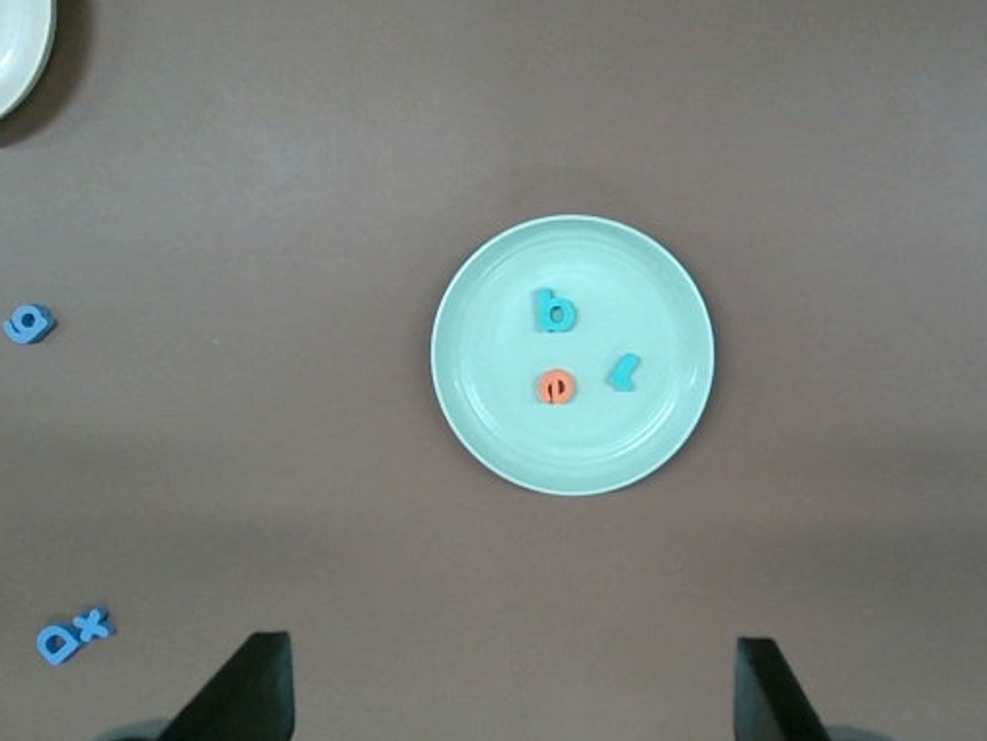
Question: I need the approach-axis distance from the fingertips to the blue plate located at (x=572, y=293). Measure in centimetres. Round it. Just the number.
Answer: 39

Question: Relative to my gripper, is the blue plate located at (x=572, y=293) on the left or the right?
Answer: right

Question: vertical offset, wrist-cam image, gripper line to the blue plate located at (x=572, y=293)
Measure in centimetres. Round it.
Answer: up by 8

